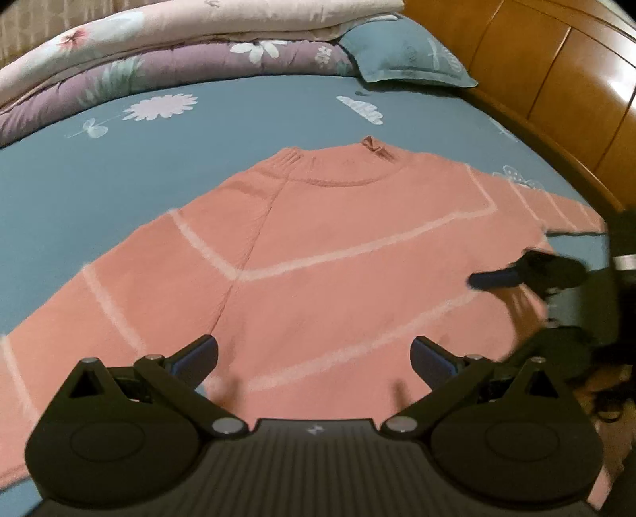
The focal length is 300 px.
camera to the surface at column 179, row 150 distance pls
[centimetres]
35.1 centimetres

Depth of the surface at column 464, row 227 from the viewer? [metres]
0.317 metres

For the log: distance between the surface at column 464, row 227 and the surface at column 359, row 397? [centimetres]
23.9 centimetres

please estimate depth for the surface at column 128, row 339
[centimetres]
18.2 centimetres

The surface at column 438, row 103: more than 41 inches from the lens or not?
no

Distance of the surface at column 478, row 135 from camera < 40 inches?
yes

